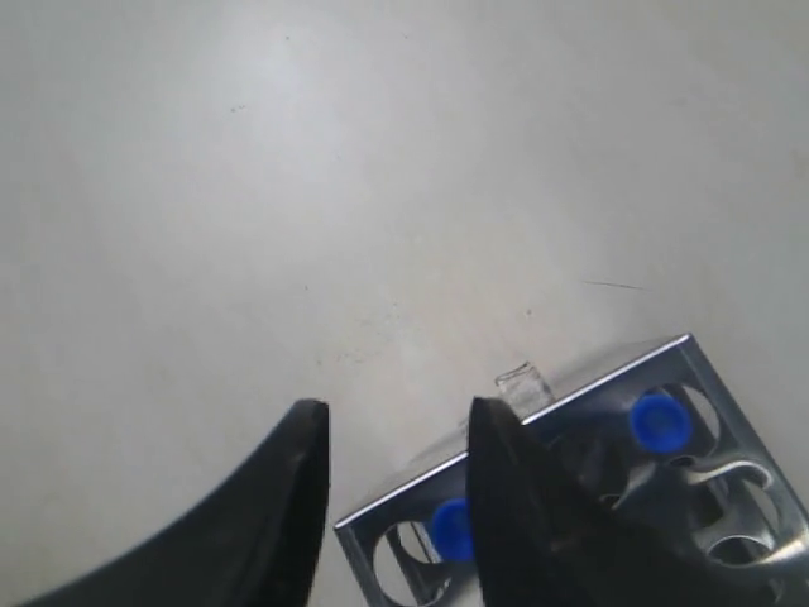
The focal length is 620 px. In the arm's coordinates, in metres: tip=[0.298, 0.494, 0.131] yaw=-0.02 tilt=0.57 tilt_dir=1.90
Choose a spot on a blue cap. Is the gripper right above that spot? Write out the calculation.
Blue cap: at (659, 416)
Going straight down, the gripper lands at: (467, 413)
Gap right in the image ≈ 0.051 m
Gap up in the image ≈ 0.005 m
Image right, in the arm's axes = (cos(yaw), sin(yaw)) = (cos(-0.02), sin(-0.02)) = (1.000, -0.020)
Image up, in the arm's axes = (-sin(yaw), cos(yaw)) = (0.020, 1.000)
Move = gap right × image right + gap up × image up = 0.051 × (1.000, -0.020) + 0.005 × (0.020, 1.000) = (0.051, 0.004) m
Target = tip + move = (0.298, 0.494) + (0.051, 0.004) = (0.349, 0.498) m
Distance to move = √(0.051² + 0.004²) = 0.051 m
Lined up (within 0.02 m)? 0.051 ≥ 0.02, so no
